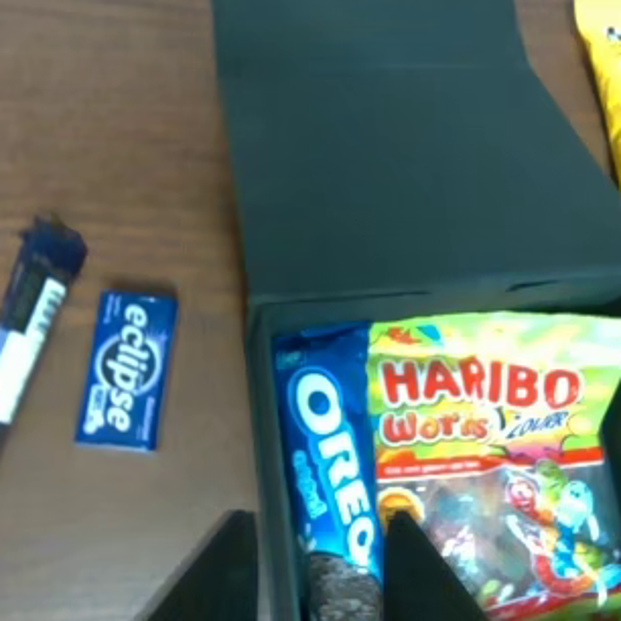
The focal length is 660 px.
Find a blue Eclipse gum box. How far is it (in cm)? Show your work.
Pixel: (136, 315)
Opposite edges: (115, 445), (138, 294)
Span in pixels = sqrt((138 - 115)^2 + (445 - 294)^2) = 153 px
Real span ≈ 7.5 cm
Distance = focal length * real span / span in pixels = 660 * 7.5 / 153 = 32.4 cm
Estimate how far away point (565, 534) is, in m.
0.337
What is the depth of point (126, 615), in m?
0.317
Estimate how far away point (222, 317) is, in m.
0.359
